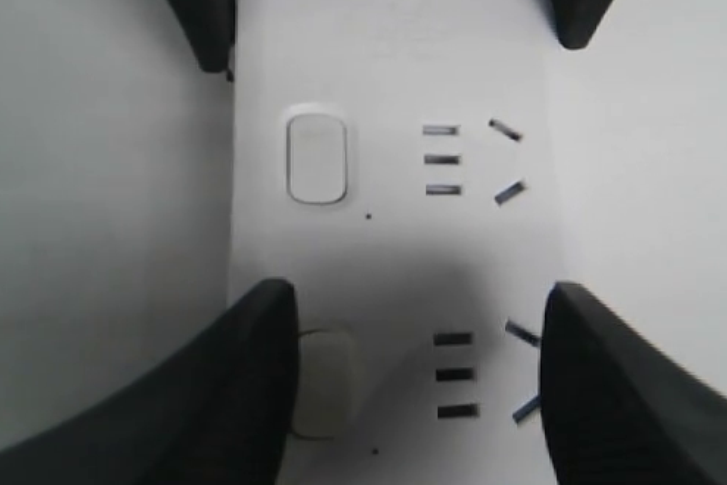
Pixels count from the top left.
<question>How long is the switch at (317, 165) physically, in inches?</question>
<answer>~0.7 in.</answer>
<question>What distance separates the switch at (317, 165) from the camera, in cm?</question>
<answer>~14.2 cm.</answer>
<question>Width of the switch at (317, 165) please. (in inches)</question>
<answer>~0.4 in.</answer>
